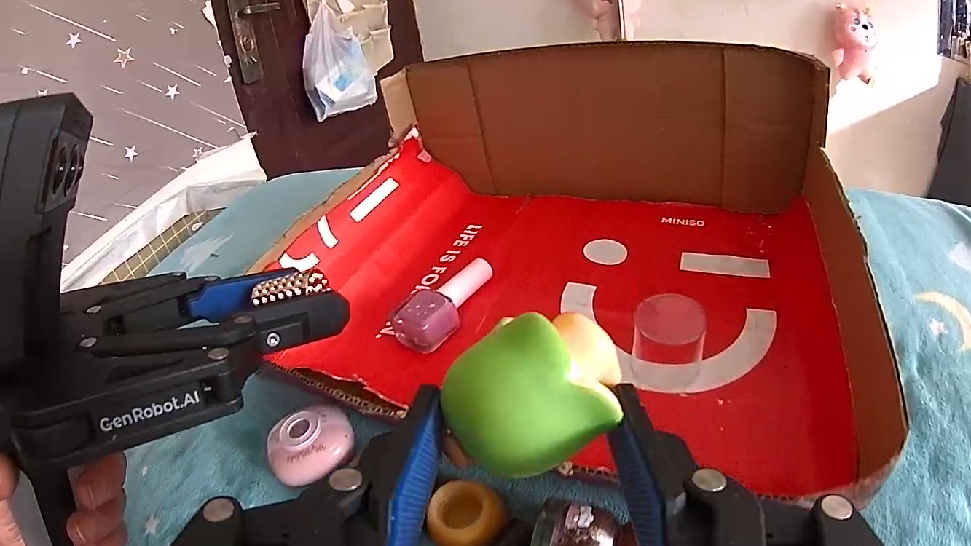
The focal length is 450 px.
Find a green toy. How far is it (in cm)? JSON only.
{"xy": [517, 404], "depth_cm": 9.9}
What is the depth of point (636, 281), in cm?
29.5
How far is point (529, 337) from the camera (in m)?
0.104
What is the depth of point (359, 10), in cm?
101.9
